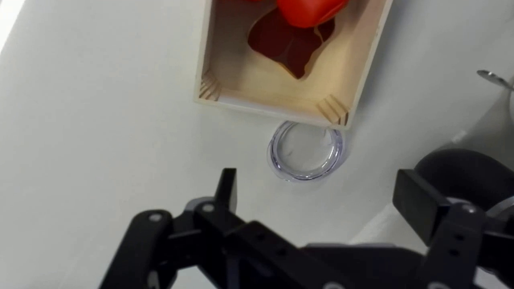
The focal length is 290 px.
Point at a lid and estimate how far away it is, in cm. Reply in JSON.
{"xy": [307, 147], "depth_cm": 32.0}
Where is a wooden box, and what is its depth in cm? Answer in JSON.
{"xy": [245, 83], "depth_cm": 28.9}
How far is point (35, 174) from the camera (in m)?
0.313
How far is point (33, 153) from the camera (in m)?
0.304
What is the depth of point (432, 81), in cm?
30.2
